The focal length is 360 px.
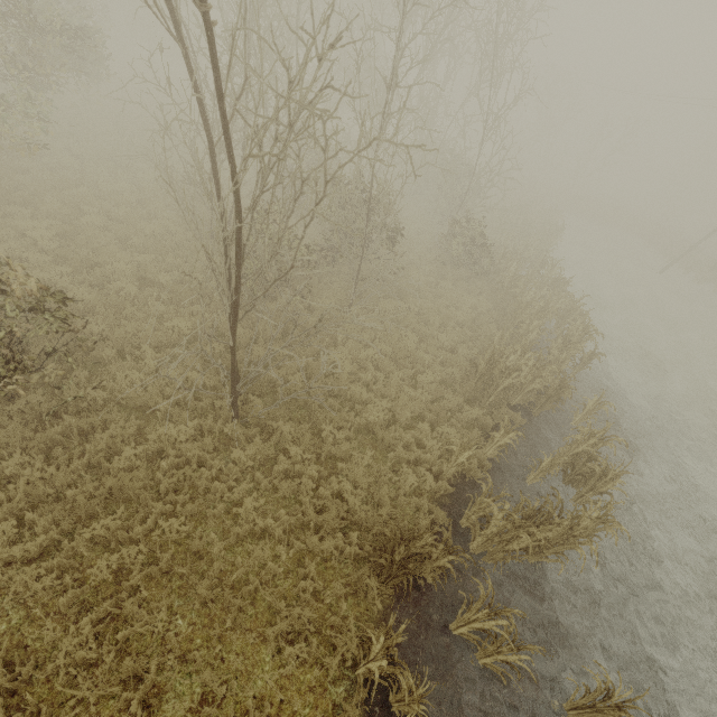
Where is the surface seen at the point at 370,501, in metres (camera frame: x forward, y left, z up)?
(7.49, -0.25, -2.98)

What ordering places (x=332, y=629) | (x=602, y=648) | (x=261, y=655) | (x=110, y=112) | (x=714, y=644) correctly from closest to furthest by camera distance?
(x=261, y=655) < (x=332, y=629) < (x=602, y=648) < (x=714, y=644) < (x=110, y=112)

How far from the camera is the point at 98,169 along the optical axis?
15000 mm

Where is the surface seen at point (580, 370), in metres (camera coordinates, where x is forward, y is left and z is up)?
(12.92, -8.02, -0.42)

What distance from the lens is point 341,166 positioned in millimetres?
5023

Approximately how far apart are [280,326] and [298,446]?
2.72m

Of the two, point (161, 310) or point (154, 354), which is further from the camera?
point (161, 310)

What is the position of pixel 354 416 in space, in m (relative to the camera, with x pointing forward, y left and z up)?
(9.10, 0.10, -1.46)

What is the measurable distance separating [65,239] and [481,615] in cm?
1444

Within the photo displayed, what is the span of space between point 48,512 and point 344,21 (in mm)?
33769

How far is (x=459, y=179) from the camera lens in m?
21.5

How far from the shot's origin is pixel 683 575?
8336 mm

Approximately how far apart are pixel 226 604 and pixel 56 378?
18.7 ft

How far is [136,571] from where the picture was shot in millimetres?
5402

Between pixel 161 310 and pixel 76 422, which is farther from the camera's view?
pixel 161 310

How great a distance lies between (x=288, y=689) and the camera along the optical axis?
16.5ft

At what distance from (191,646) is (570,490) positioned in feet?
29.3

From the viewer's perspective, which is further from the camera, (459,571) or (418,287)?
(418,287)

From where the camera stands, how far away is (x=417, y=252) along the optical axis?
57.2 feet

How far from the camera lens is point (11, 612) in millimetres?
4895

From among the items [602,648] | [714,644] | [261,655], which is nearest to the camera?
[261,655]

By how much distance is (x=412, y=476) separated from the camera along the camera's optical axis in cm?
753
